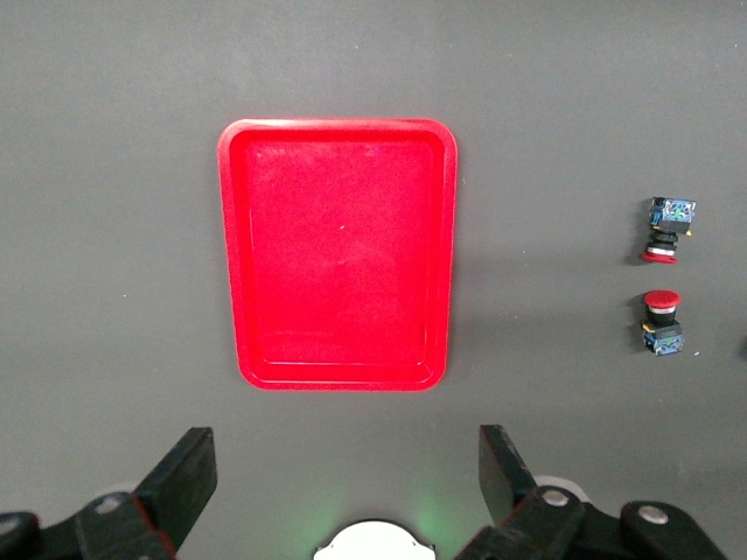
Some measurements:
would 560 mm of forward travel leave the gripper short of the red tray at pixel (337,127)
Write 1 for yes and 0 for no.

0

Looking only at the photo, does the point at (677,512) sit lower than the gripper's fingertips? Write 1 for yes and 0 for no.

1

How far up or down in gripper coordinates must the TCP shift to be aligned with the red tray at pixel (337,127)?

205 mm up

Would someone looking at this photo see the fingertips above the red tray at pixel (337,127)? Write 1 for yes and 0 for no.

0

